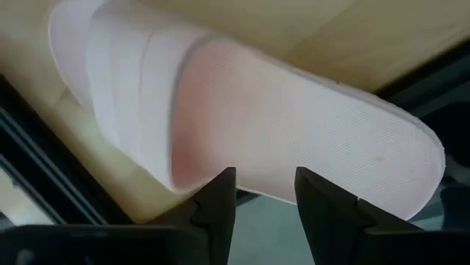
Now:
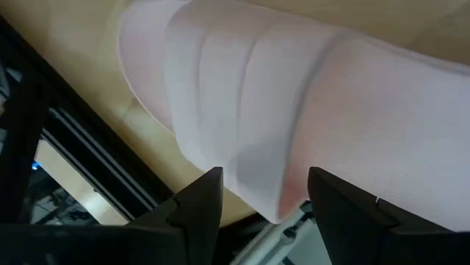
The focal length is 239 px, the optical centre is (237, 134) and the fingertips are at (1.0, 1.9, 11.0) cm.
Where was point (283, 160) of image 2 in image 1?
[164, 132]
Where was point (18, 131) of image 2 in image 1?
out of view
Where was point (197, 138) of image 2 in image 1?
[113, 118]
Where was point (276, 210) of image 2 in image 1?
[170, 177]
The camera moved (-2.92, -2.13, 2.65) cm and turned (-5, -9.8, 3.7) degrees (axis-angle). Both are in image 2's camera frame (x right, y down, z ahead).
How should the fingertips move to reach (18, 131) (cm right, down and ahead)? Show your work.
Same point in image 1: out of view, so can't triangulate
Estimated depth ≈ 18.4 cm
Right of the camera ≈ -17.1 cm
Down from the camera ≈ -0.3 cm
Offset = (right, down, depth) - fingertips = (-17.1, -0.3, 18.4) - (1.0, 1.9, 11.0) = (-18.1, -2.2, 7.4) cm
Between the fingers? no
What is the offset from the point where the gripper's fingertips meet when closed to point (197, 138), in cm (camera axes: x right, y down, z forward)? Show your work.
Same point in image 1: (113, 118)
Lens distortion: small
Corrected for the turn = (113, 118) rotated by (5, 9.8, -3.7) degrees = (159, 105)
Shift in x = 159 - 197 = -38 px
Pixels from centre = 159 - 237 = -78 px
Depth = (focal length · move right - pixels from centre · move ahead) / shift = (239 · (-2.92) - (-78) · 2.65) / (-38) = (-697.88 - (-206.7)) / (-38) = -491.18 / (-38) = 12.9 cm
Right of the camera = (x - centre x) · depth / focal length = (197 - 237) · 12.9 / 239 = -2.2 cm
Down from the camera = (y - centre y) · depth / focal length = (138 - 134) · 12.9 / 239 = 0.2 cm
Offset = (right, down, depth) - fingertips = (-2.2, 0.2, 12.9) - (1.0, 1.9, 11.0) = (-3.2, -1.7, 1.9) cm
Between the fingers? no
